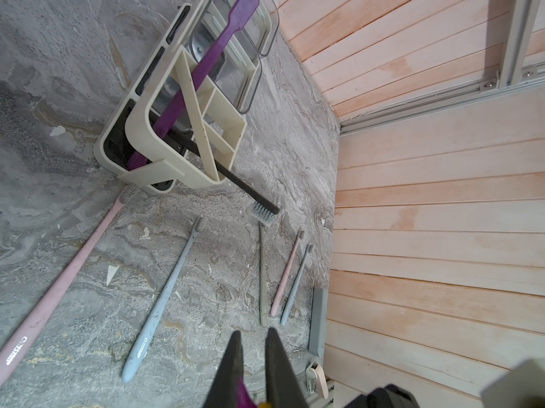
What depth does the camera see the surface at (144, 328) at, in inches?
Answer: 9.3
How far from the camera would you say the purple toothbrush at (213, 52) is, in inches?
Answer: 6.5
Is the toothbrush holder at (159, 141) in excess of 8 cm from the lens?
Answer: Yes
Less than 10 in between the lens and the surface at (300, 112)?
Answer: No
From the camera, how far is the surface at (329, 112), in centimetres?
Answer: 66.8
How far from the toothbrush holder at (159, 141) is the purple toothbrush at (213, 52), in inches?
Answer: 2.9
